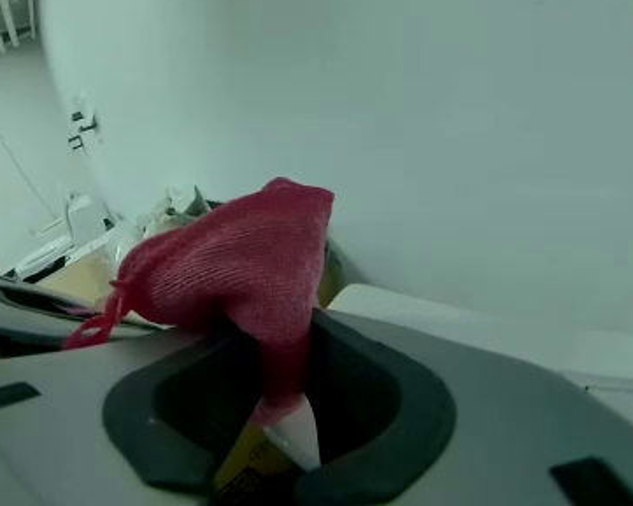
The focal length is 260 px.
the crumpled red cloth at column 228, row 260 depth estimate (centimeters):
8
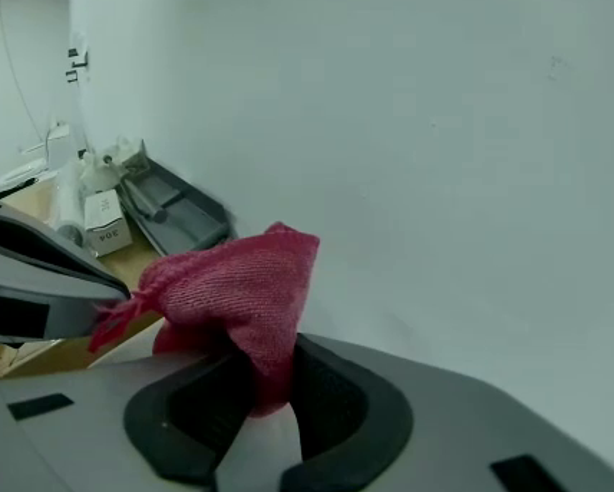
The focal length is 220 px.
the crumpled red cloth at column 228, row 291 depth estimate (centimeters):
8
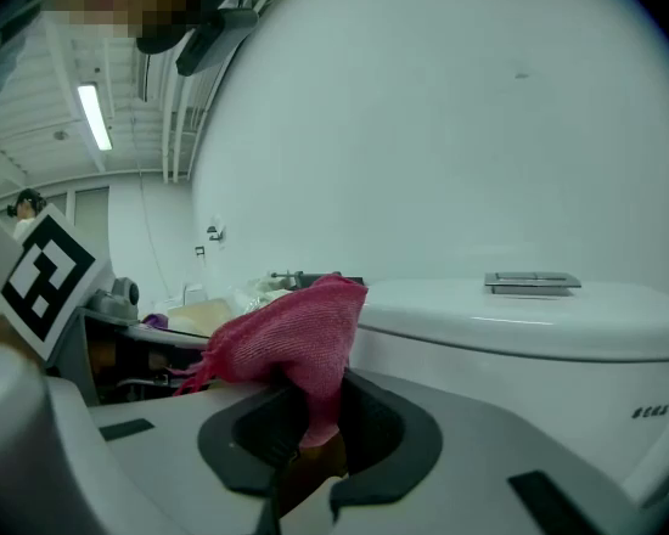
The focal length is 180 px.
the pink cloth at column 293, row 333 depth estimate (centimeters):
8
